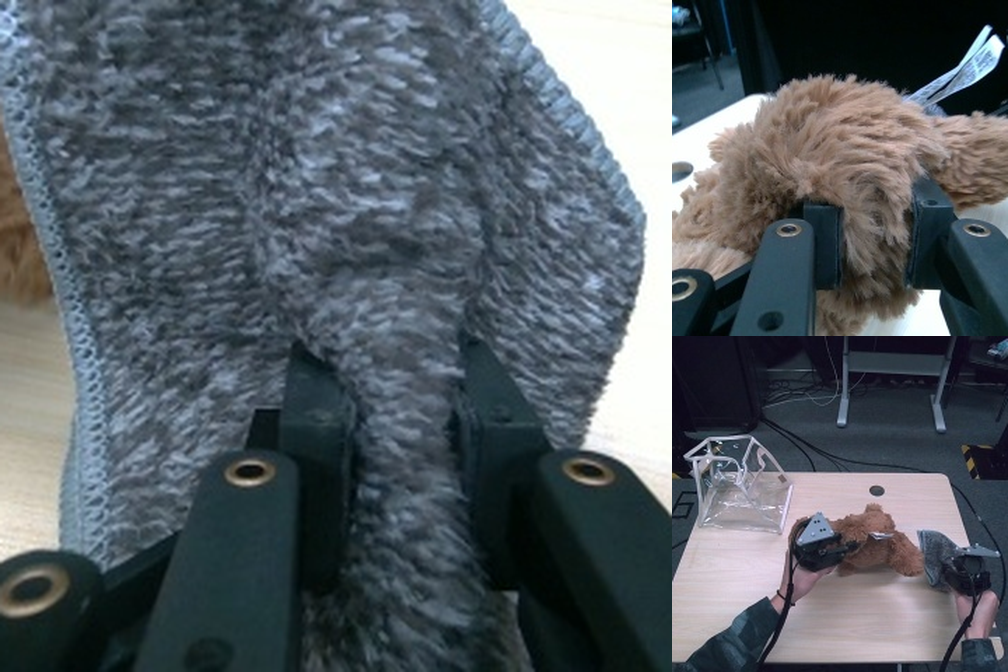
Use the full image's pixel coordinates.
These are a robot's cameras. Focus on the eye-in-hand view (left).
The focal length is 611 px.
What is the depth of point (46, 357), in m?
0.191
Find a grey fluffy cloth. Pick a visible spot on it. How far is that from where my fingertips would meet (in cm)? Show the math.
Where the fingertips would meet: pixel (380, 370), depth ≈ 11.2 cm
Grey fluffy cloth: pixel (328, 197), depth ≈ 8.2 cm
Ahead = object depth - fingertip depth = 8.2 - 11.2 = -3.0 cm
Right of the fingertips ≈ -0.9 cm
Down from the fingertips ≈ -2.5 cm
Straight-line distance = √(ahead² + right² + down²) = √((-3.0)² + (-0.9)² + (-2.5)²) = 4.0 cm
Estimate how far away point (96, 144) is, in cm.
8.7
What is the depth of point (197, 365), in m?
0.098
